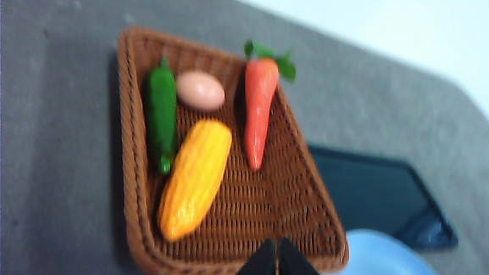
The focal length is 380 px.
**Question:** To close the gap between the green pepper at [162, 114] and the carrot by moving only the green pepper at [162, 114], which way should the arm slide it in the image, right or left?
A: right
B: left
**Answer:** A

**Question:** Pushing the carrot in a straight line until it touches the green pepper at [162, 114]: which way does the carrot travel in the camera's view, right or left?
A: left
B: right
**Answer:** A

